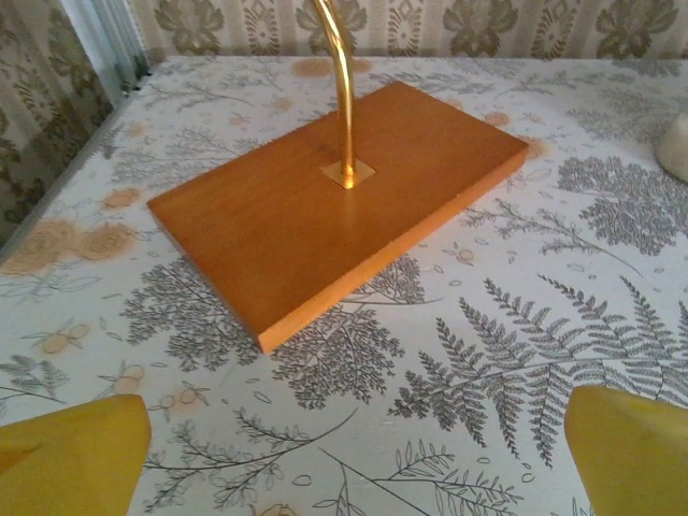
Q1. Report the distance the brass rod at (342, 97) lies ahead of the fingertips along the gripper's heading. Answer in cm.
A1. 16.1 centimetres or so.

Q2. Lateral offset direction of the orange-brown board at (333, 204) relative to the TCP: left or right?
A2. I'd say left.

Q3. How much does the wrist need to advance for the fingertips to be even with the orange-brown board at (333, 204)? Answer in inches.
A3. Roughly 6.3 inches.

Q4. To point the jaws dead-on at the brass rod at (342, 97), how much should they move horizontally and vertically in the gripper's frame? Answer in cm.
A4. Go 0.5 centimetres left and 5.3 centimetres up.

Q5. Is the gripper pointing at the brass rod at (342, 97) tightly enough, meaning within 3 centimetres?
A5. No.

